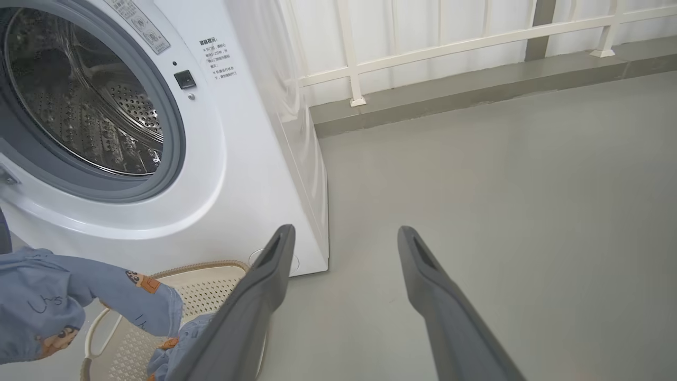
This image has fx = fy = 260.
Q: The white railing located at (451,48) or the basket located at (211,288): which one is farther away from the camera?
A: Seen from the camera, of the white railing located at (451,48) and the basket located at (211,288) the further one is the white railing.
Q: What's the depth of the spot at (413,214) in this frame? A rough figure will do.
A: The spot at (413,214) is at a depth of 66 cm.
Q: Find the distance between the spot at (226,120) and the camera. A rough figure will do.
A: From the lens, the spot at (226,120) is about 35 cm away.
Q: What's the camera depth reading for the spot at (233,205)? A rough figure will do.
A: From the viewpoint of this photo, the spot at (233,205) is 44 cm away.
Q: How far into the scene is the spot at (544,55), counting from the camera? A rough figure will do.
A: From where the picture was taken, the spot at (544,55) is about 111 cm away.
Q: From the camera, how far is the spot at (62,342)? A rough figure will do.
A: Relative to the camera, the spot at (62,342) sits at a depth of 24 cm.
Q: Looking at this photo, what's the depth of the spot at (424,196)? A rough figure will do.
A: The camera is separated from the spot at (424,196) by 71 cm.
